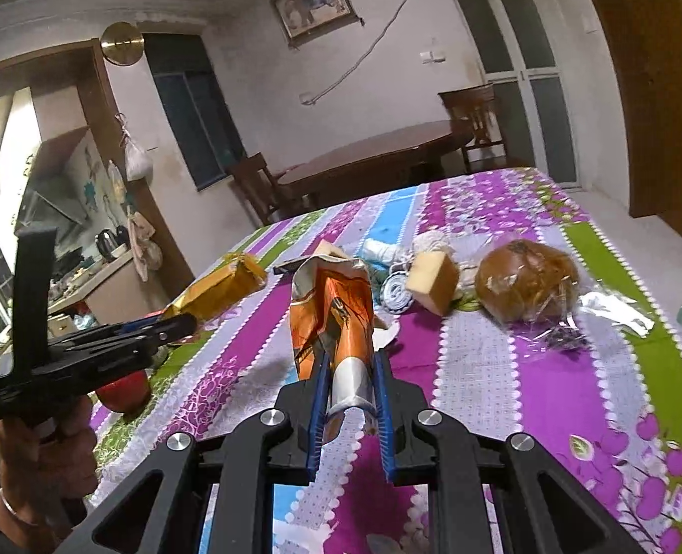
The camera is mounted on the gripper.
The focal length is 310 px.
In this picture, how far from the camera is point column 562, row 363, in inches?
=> 6.8 inches
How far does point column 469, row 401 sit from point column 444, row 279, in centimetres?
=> 11.3 centimetres
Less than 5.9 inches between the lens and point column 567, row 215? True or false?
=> false
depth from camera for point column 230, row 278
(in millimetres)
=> 245 millimetres
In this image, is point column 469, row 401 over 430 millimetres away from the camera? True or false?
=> false
